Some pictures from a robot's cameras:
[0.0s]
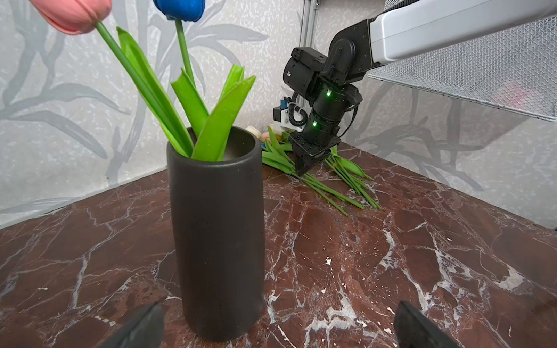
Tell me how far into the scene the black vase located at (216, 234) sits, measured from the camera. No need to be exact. 185 millimeters.
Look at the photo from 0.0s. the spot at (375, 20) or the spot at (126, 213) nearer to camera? The spot at (375, 20).
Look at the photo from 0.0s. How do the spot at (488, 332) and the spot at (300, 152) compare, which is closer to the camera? The spot at (488, 332).
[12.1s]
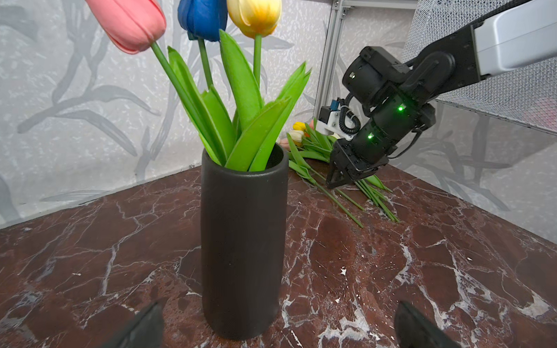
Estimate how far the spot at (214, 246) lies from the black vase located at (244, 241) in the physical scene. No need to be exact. 31 millimeters.
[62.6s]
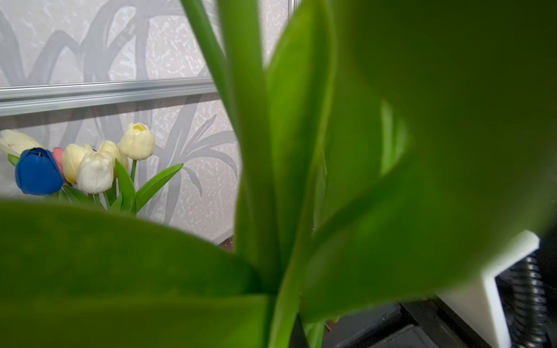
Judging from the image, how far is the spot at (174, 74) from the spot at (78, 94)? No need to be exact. 180 millimeters.
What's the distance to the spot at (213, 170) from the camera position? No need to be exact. 624 millimeters.
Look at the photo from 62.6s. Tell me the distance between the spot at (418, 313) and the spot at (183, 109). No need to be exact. 529 millimeters.
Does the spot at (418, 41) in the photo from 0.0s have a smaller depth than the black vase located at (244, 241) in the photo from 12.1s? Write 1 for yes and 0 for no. 0
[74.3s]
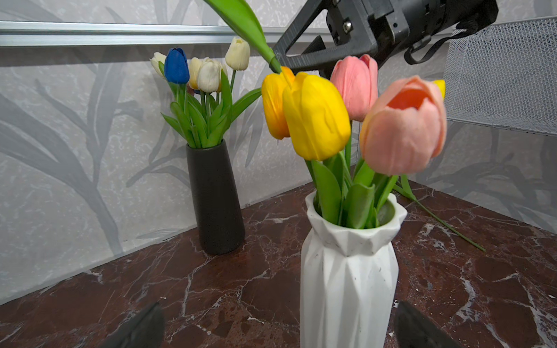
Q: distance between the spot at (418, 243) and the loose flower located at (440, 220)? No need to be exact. 112 millimeters.
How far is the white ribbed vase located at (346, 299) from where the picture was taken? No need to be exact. 165 millimeters.
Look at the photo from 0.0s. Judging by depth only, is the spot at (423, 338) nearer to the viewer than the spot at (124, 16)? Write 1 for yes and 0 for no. 1
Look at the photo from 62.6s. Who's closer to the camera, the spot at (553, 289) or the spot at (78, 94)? The spot at (553, 289).
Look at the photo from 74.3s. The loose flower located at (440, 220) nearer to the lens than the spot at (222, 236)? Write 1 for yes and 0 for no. 0
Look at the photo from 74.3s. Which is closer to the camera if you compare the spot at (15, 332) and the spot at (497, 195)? The spot at (15, 332).
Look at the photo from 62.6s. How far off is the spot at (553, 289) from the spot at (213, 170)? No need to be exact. 598 millimeters.
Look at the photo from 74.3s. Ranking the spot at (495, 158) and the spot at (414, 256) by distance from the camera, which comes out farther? The spot at (495, 158).
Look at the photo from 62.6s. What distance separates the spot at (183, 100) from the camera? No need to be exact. 516 millimeters.
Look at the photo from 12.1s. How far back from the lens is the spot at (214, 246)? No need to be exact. 208 millimeters.
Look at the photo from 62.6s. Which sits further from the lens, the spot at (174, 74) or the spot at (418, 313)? The spot at (174, 74).
